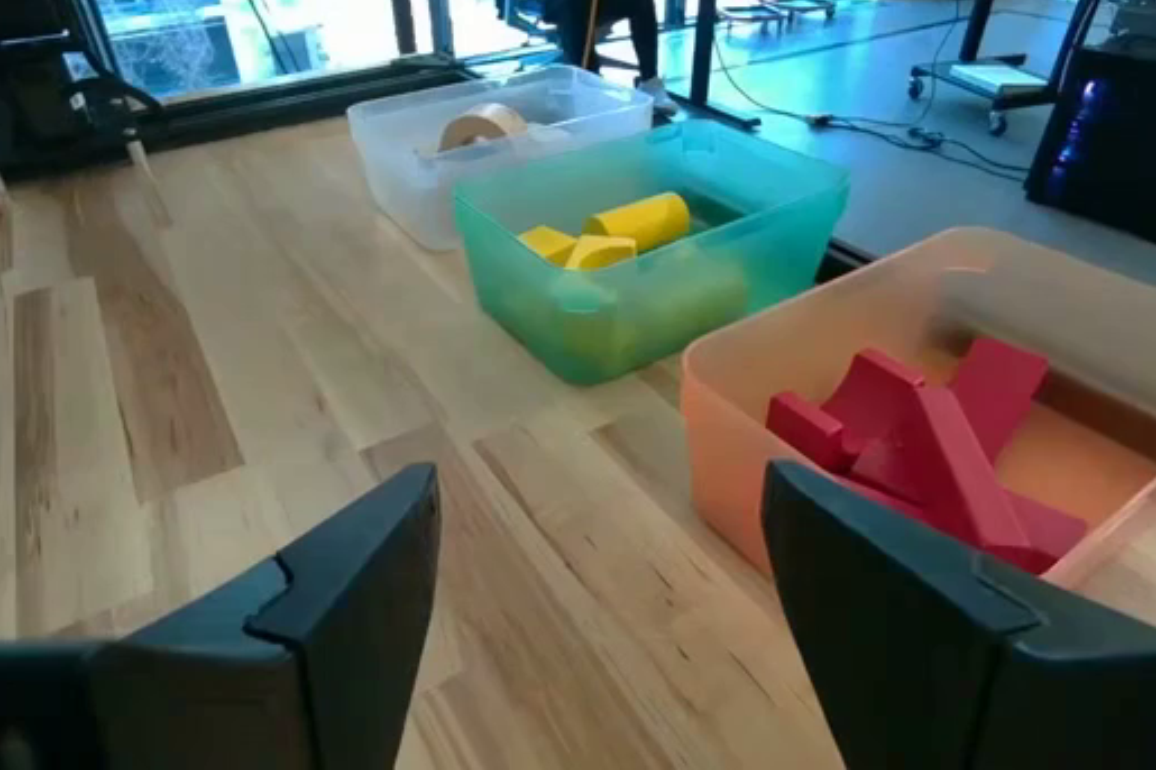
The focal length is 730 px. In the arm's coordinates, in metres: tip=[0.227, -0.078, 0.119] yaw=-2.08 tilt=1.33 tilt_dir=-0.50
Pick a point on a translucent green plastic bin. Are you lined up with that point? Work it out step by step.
Translucent green plastic bin: pixel (613, 317)
Where the gripper would land if it went straight down: below the picture
Gap right in the picture ≈ 0.017 m
Gap up in the picture ≈ 0.203 m
Picture right, in the arm's axes = (cos(yaw), sin(yaw)) = (cos(-2.08), sin(-2.08)) = (-0.487, -0.873)
Picture up, in the arm's axes = (-sin(yaw), cos(yaw)) = (0.873, -0.487)
Move = gap right × picture right + gap up × picture up = 0.017 × (-0.487, -0.873) + 0.203 × (0.873, -0.487) = (0.169, -0.114) m
Target = tip + move = (0.227, -0.078) + (0.169, -0.114) = (0.396, -0.192) m
Length of the move = √(0.169² + (-0.114)²) = 0.204 m
Lined up (within 0.02 m)? 0.204 ≥ 0.02, so no
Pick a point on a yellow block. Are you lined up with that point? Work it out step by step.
Yellow block: pixel (649, 221)
Where the gripper would land if it went straight down: below the picture
Gap right in the picture ≈ 0.049 m
Gap up in the picture ≈ 0.327 m
Picture right, in the arm's axes = (cos(yaw), sin(yaw)) = (cos(-2.08), sin(-2.08)) = (-0.487, -0.873)
Picture up, in the arm's axes = (-sin(yaw), cos(yaw)) = (0.873, -0.487)
Move = gap right × picture right + gap up × picture up = 0.049 × (-0.487, -0.873) + 0.327 × (0.873, -0.487) = (0.262, -0.202) m
Target = tip + move = (0.227, -0.078) + (0.262, -0.202) = (0.489, -0.280) m
Length of the move = √(0.262² + (-0.202)²) = 0.331 m
Lined up (within 0.02 m)? 0.331 ≥ 0.02, so no
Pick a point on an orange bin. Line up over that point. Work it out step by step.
Orange bin: pixel (1139, 409)
Where the gripper would land if it went straight down: below the picture
Gap right in the picture ≈ 0.228 m
Gap up in the picture ≈ 0.155 m
Picture right, in the arm's axes = (cos(yaw), sin(yaw)) = (cos(-2.08), sin(-2.08)) = (-0.487, -0.873)
Picture up, in the arm's axes = (-sin(yaw), cos(yaw)) = (0.873, -0.487)
Move = gap right × picture right + gap up × picture up = 0.228 × (-0.487, -0.873) + 0.155 × (0.873, -0.487) = (0.024, -0.275) m
Target = tip + move = (0.227, -0.078) + (0.024, -0.275) = (0.251, -0.353) m
Length of the move = √(0.024² + (-0.275)²) = 0.276 m
Lined up to begin with (within 0.02 m)? 0.276 ≥ 0.02, so no
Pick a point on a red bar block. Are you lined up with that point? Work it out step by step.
Red bar block: pixel (999, 378)
Where the gripper would land if it went straight down: below the picture
Gap right in the picture ≈ 0.180 m
Gap up in the picture ≈ 0.175 m
Picture right, in the arm's axes = (cos(yaw), sin(yaw)) = (cos(-2.08), sin(-2.08)) = (-0.487, -0.873)
Picture up, in the arm's axes = (-sin(yaw), cos(yaw)) = (0.873, -0.487)
Move = gap right × picture right + gap up × picture up = 0.180 × (-0.487, -0.873) + 0.175 × (0.873, -0.487) = (0.065, -0.242) m
Target = tip + move = (0.227, -0.078) + (0.065, -0.242) = (0.292, -0.320) m
Length of the move = √(0.065² + (-0.242)²) = 0.251 m
Lined up (within 0.02 m)? 0.251 ≥ 0.02, so no
